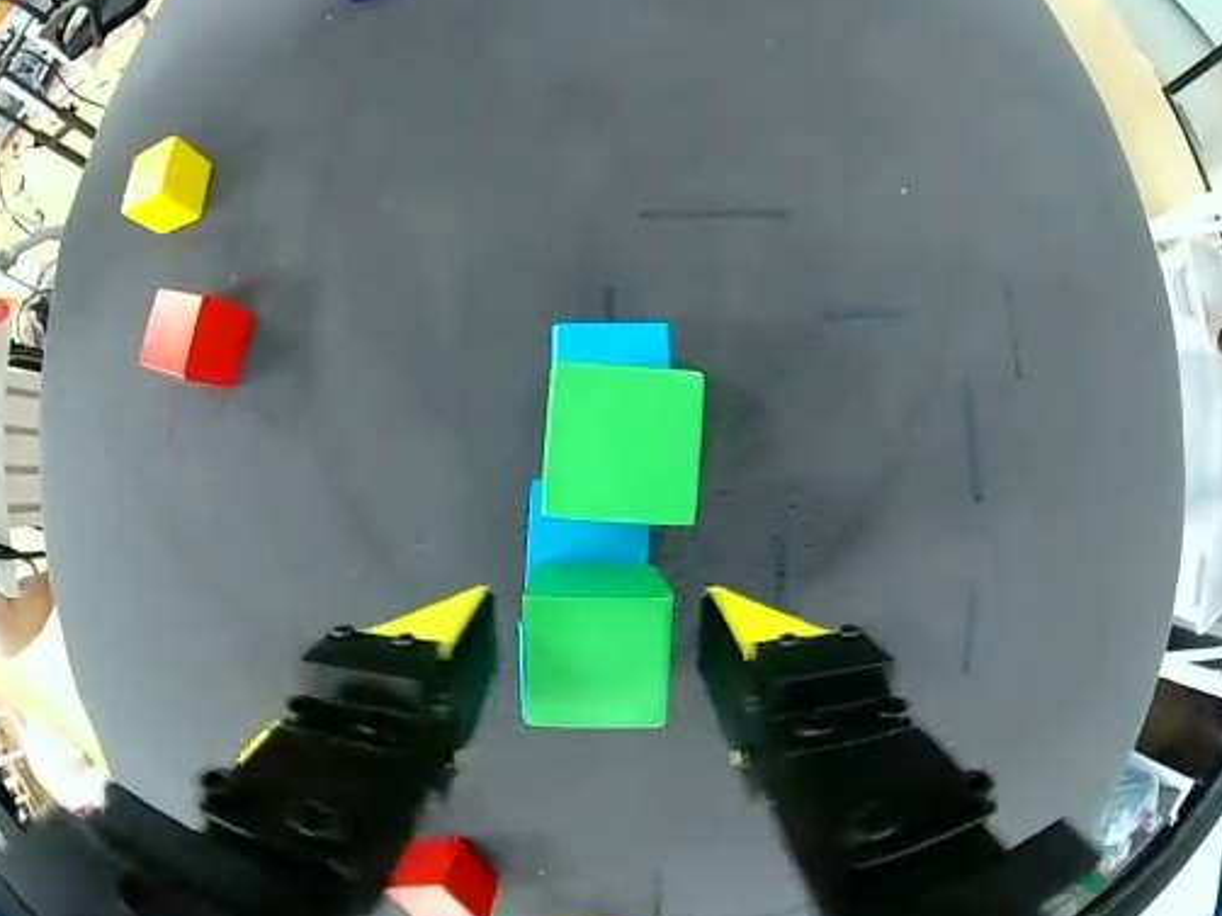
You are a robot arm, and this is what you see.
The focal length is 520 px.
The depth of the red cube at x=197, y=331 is 5.0 in.
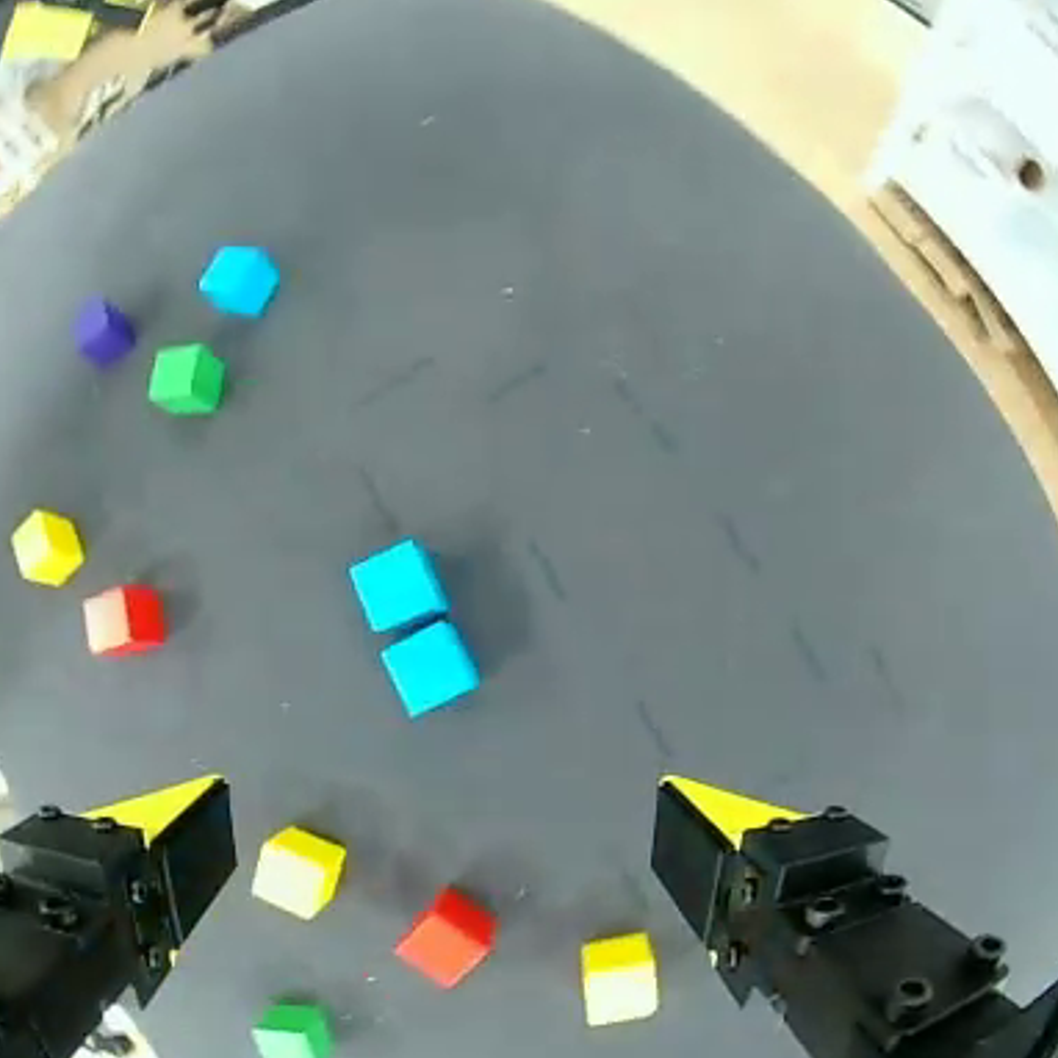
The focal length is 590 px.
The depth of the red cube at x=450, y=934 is 8.6 in.
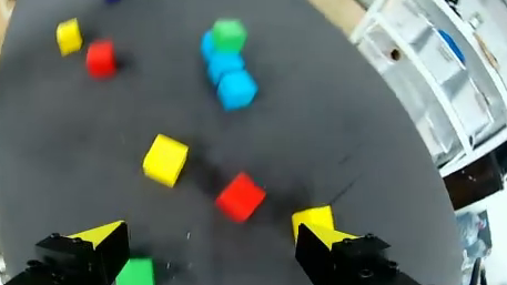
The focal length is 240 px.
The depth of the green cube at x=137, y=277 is 5.8 in.
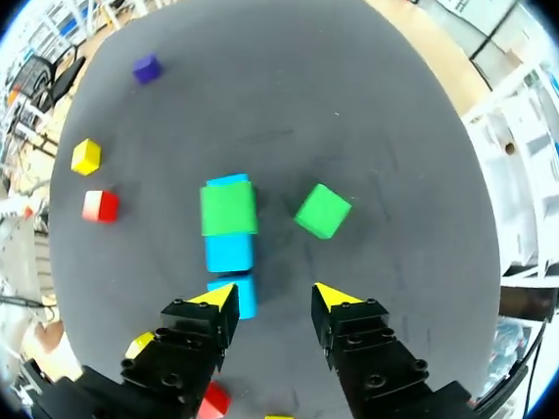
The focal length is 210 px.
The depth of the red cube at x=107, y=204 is 6.1 in.
